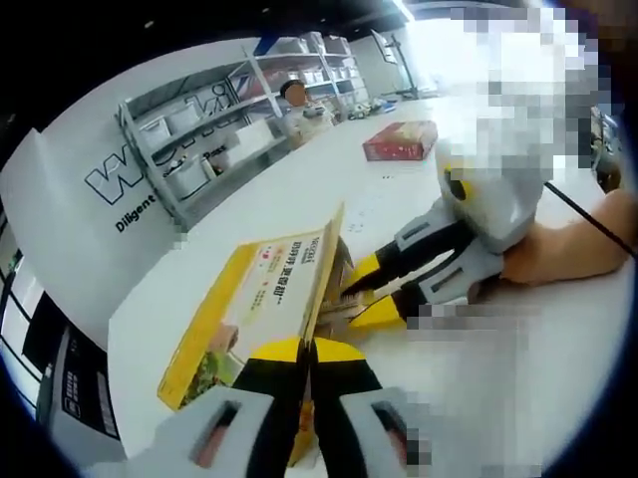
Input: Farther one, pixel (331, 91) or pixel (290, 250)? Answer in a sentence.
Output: It's pixel (331, 91).
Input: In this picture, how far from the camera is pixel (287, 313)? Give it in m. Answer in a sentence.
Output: I'd say 0.16m.
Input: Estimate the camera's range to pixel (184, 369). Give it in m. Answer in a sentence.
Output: That's 0.15m.
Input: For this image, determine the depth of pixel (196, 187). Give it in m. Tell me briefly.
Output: Around 1.63m.
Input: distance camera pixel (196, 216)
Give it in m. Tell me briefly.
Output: About 1.98m from the camera.
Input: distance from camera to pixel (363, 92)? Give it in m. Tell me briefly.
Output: 3.93m from the camera.
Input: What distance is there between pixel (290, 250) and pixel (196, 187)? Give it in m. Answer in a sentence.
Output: I'd say 1.81m.
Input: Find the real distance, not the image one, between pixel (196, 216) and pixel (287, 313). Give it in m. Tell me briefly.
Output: Close to 2.21m.
